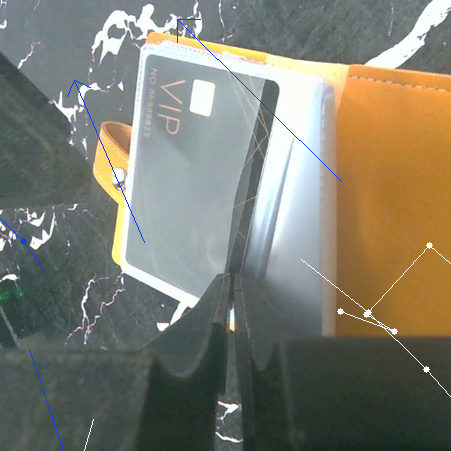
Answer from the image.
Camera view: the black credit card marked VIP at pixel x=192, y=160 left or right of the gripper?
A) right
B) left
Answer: B
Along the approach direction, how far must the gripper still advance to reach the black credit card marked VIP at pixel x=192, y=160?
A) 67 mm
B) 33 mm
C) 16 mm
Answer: B
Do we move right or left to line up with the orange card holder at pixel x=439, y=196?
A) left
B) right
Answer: B
